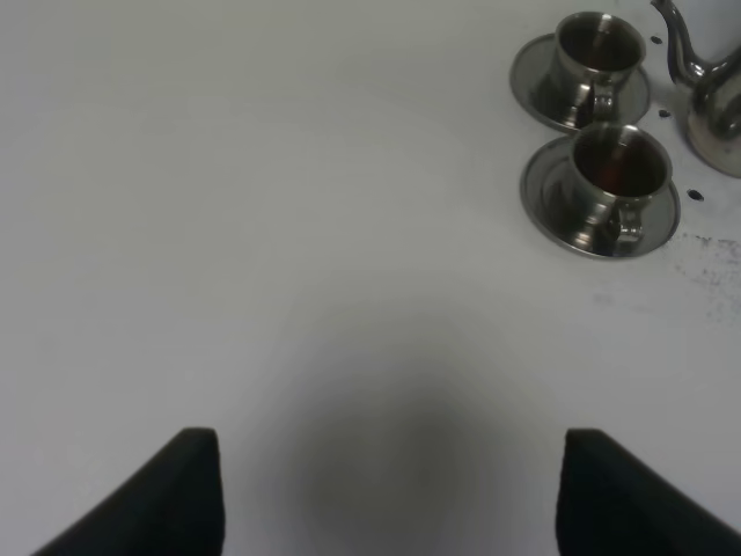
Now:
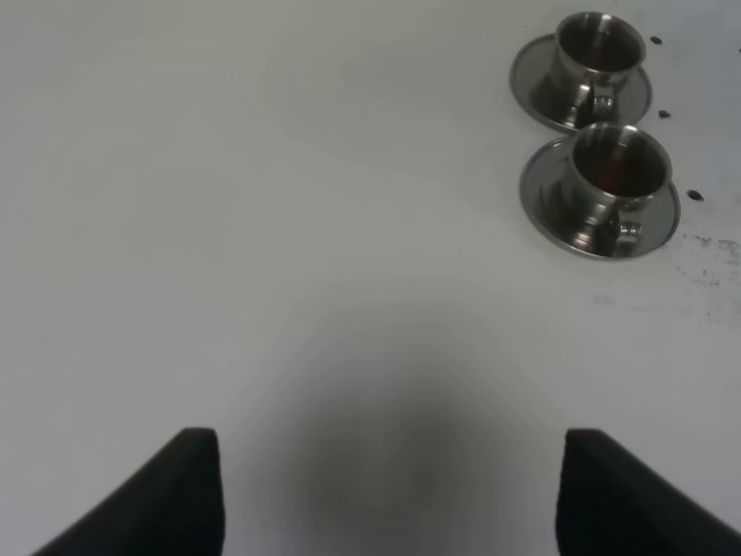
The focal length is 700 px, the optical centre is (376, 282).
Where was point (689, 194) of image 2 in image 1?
[689, 193]
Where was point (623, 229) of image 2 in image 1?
[623, 229]
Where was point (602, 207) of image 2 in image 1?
[603, 207]
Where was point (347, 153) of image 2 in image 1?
[348, 153]
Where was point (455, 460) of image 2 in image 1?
[457, 460]
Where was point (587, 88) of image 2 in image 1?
[587, 88]
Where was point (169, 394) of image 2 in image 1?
[170, 395]
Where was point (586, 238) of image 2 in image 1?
[586, 237]
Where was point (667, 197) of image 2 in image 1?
[667, 197]
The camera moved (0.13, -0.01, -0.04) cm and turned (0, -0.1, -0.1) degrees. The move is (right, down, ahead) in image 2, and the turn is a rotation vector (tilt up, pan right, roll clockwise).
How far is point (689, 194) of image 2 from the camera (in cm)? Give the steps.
In image 1: (689, 193)
Lens distortion: small
Corrected for the turn = (689, 193) rotated by (0, 0.1, 0.1) degrees = (691, 193)
Shift in x = 691 - 689 = 2 px, too small to triangulate
Estimated depth ≈ 50.4 cm
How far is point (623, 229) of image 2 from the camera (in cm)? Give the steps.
In image 1: (623, 229)
Lens distortion: small
Corrected for the turn = (623, 229) rotated by (0, 0.1, 0.1) degrees = (624, 229)
Shift in x = 624 - 623 = 1 px, too small to triangulate
Estimated depth ≈ 45.1 cm
